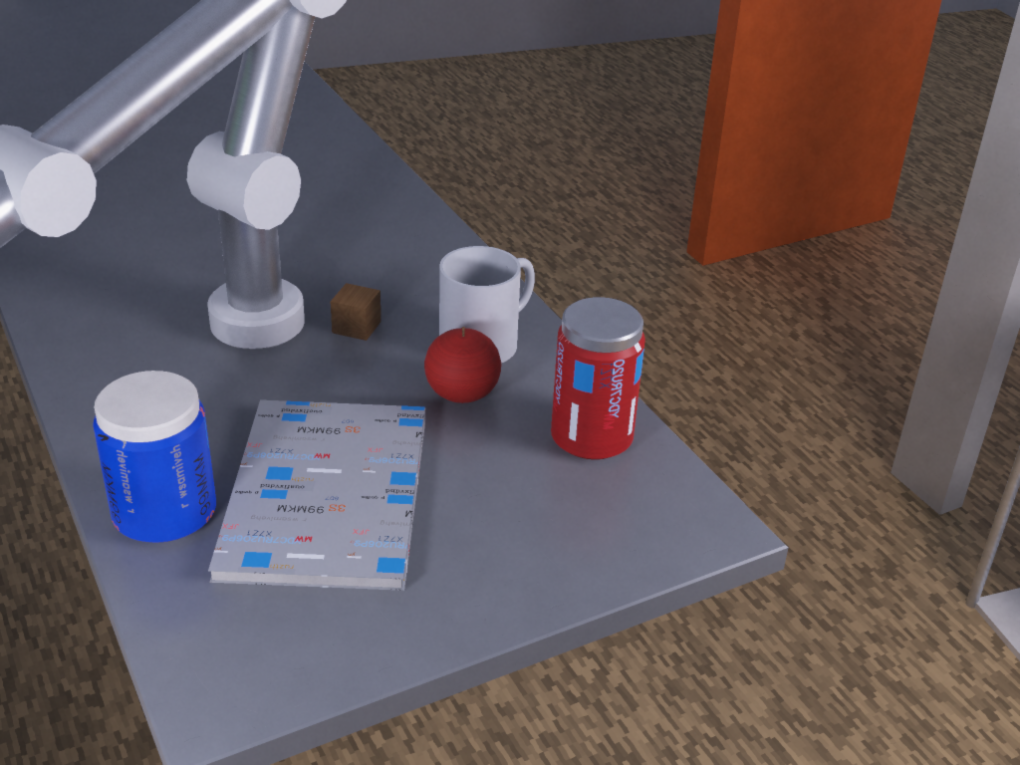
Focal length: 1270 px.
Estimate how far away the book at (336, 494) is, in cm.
111.1
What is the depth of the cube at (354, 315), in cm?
134.5
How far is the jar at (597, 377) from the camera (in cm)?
117.6
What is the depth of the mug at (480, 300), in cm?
128.5
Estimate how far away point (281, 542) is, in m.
1.072
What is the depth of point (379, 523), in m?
1.096
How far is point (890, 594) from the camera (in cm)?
223.4
